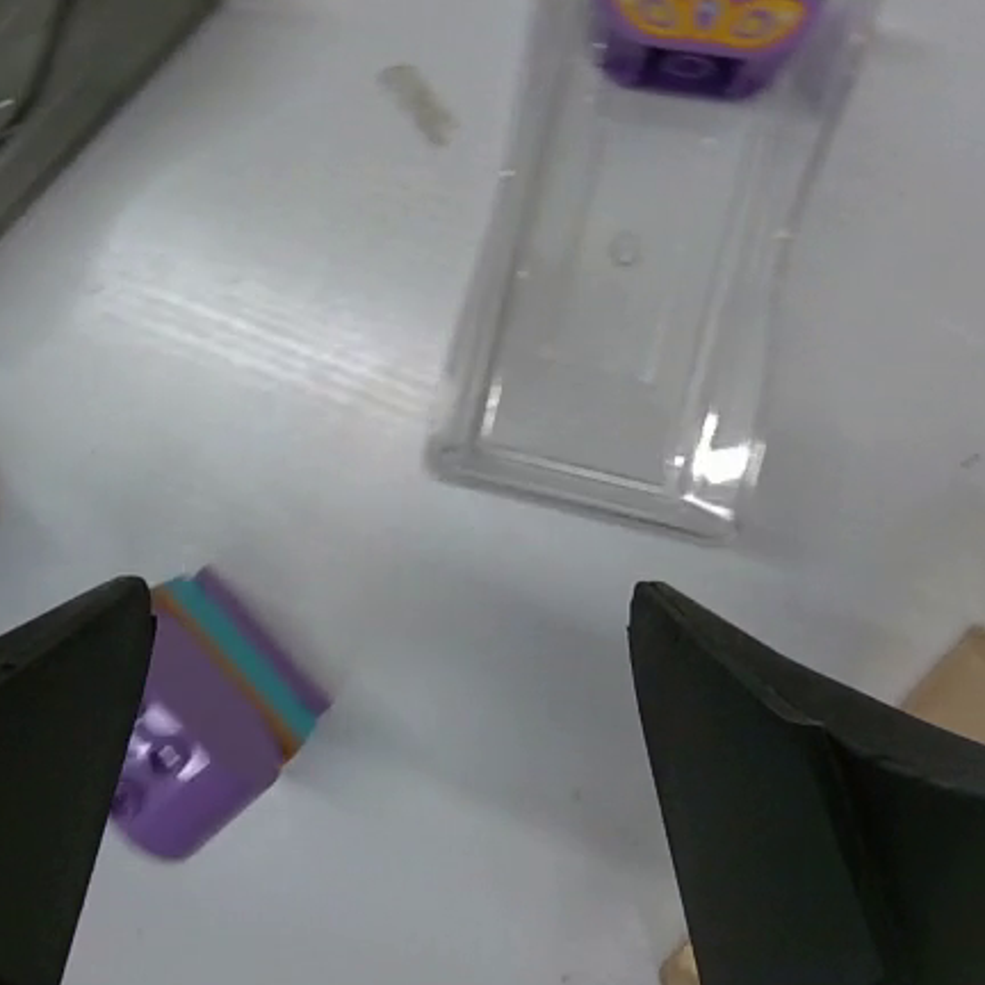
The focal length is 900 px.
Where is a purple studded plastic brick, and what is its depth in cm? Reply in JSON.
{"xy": [201, 762], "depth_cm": 21.6}
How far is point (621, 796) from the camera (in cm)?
28.7
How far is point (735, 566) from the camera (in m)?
0.280
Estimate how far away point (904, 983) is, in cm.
6.7
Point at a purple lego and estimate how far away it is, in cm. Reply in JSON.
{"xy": [678, 33], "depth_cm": 24.1}
